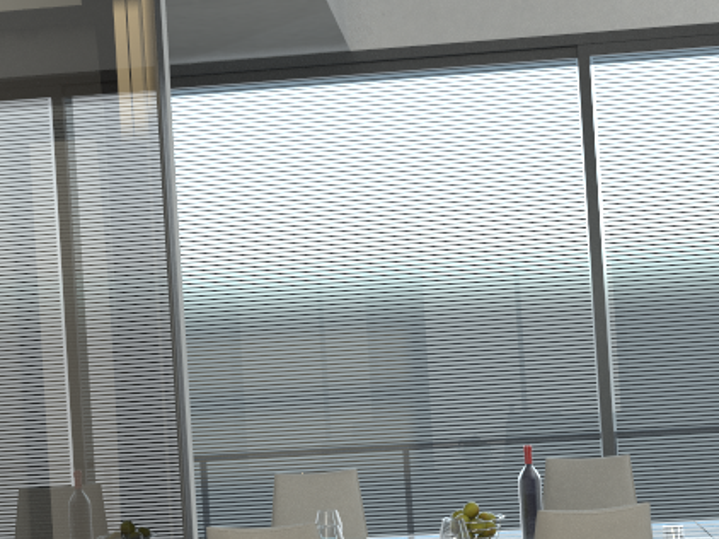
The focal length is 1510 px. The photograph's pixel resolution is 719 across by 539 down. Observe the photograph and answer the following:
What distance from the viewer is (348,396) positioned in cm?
654

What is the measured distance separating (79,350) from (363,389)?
13.7 ft

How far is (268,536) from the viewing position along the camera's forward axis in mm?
4135

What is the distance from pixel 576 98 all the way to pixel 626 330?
39.9 inches

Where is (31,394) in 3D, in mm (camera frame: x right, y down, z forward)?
(-469, 179, 2157)

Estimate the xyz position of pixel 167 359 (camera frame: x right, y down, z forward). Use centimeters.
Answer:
(-39, 18, 310)

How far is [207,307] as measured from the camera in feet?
21.6

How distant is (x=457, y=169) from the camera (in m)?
6.55

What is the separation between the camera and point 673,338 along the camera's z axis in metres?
6.43

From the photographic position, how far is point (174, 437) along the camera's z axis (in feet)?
10.2

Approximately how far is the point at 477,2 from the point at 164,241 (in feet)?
12.1

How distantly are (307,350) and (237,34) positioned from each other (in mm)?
1402

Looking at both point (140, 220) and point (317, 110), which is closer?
point (140, 220)

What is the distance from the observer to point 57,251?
2.34 meters

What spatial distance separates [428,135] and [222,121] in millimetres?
907

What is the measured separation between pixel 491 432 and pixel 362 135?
4.58 feet

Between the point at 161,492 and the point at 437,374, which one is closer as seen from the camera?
the point at 161,492

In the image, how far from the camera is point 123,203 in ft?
9.22

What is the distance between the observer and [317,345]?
21.6 ft

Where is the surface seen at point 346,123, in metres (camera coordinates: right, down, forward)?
(-0.06, -0.63, 6.58)
